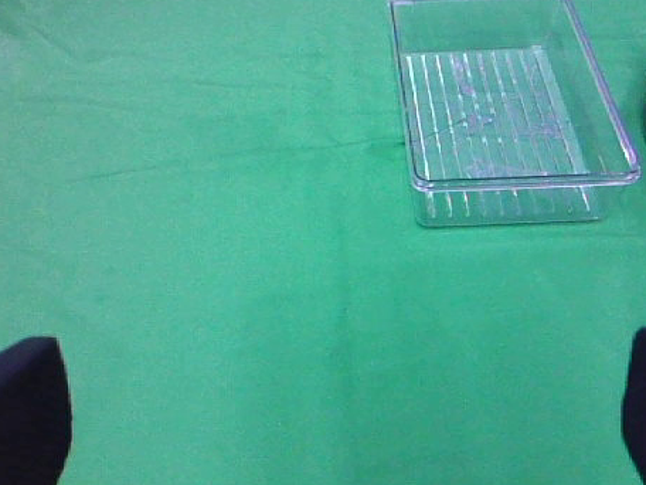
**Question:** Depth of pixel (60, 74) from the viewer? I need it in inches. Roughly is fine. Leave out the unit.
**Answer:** 21

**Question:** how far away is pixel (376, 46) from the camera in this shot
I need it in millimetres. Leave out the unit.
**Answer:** 550

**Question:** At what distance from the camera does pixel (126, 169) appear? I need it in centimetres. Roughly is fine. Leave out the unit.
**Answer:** 48

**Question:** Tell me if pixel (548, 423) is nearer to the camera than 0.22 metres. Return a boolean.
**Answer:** false

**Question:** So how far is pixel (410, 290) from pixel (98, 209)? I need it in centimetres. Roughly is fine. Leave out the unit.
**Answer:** 21

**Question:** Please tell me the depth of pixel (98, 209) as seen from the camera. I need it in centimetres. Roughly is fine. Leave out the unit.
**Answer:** 46

